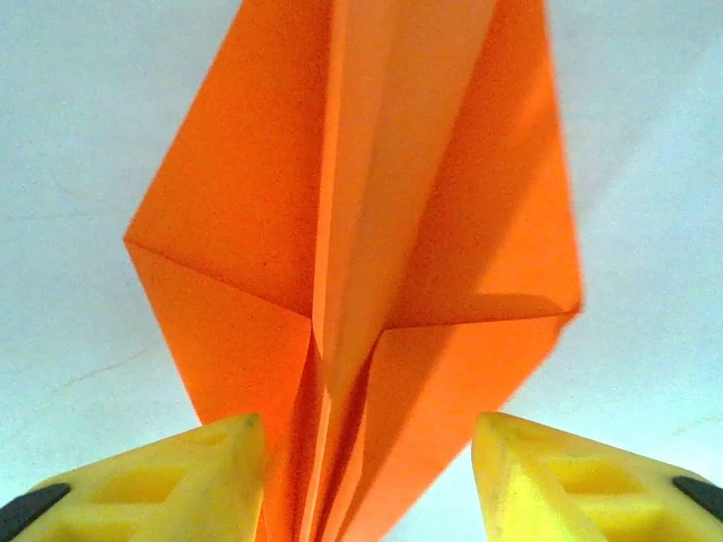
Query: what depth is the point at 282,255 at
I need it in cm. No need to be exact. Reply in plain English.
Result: The estimated depth of the point at 282,255 from the camera is 11 cm.
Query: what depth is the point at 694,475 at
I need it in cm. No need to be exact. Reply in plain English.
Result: The estimated depth of the point at 694,475 from the camera is 6 cm.
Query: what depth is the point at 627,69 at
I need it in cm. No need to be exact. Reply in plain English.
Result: The estimated depth of the point at 627,69 from the camera is 13 cm.
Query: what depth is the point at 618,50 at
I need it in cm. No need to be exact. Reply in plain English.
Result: The estimated depth of the point at 618,50 from the camera is 13 cm.
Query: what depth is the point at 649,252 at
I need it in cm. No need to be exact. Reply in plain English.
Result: The estimated depth of the point at 649,252 from the camera is 13 cm.
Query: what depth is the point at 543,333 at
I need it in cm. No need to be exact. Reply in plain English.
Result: The estimated depth of the point at 543,333 from the camera is 13 cm.
